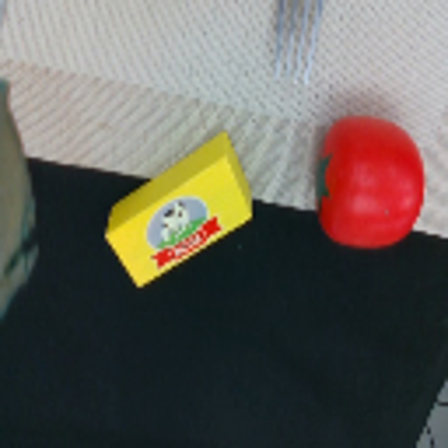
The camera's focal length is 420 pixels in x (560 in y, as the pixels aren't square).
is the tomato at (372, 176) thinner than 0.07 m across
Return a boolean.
True

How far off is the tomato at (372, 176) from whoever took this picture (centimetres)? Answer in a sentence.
The tomato at (372, 176) appears at a camera distance of 21.9 cm.

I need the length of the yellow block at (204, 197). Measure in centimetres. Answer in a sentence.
At full length, the yellow block at (204, 197) measures close to 8.2 cm.

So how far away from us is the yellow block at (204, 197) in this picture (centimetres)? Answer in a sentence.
The z-distance from the camera to the yellow block at (204, 197) is 24.5 cm.

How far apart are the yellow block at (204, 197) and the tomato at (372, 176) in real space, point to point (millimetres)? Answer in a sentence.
The 3D distance between the yellow block at (204, 197) and the tomato at (372, 176) comes to 91 mm.

